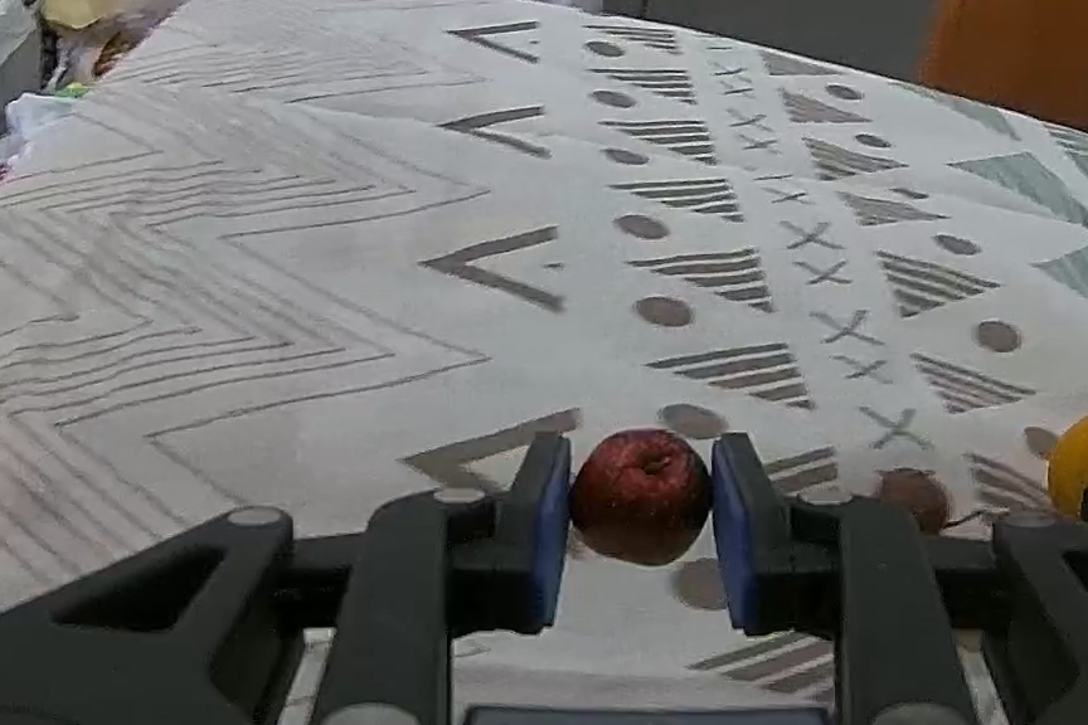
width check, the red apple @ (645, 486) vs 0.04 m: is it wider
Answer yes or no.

No.

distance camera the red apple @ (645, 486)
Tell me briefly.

In this image, the depth of the red apple @ (645, 486) is roughly 0.131 m.

